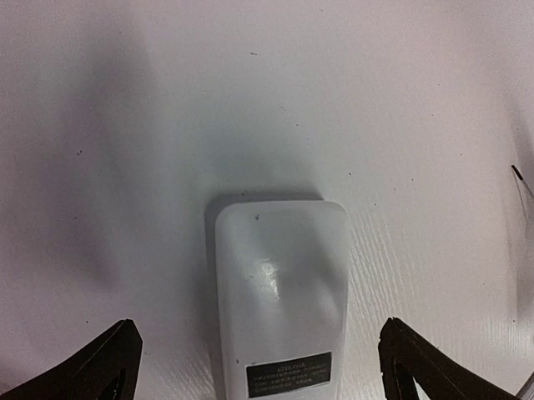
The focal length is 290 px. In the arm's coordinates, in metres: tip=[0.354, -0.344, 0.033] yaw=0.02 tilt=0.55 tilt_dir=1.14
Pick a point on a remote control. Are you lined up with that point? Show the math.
Remote control: pixel (279, 283)
Where the gripper would land: (253, 332)
Offset right in the picture ≈ 0.010 m
Offset up in the picture ≈ 0.019 m
Picture right, in the arm's axes = (cos(yaw), sin(yaw)) = (cos(0.02), sin(0.02)) = (1.000, 0.020)
Picture up, in the arm's axes = (-sin(yaw), cos(yaw)) = (-0.020, 1.000)
Move = offset right * picture right + offset up * picture up = 0.010 * (1.000, 0.020) + 0.019 * (-0.020, 1.000) = (0.010, 0.019) m
New position = tip + move = (0.354, -0.344) + (0.010, 0.019) = (0.364, -0.325) m
Length of the move = sqrt(0.010^2 + 0.019^2) = 0.021 m
Lined up (within 0.02 m)? 0.021 >= 0.02, so no
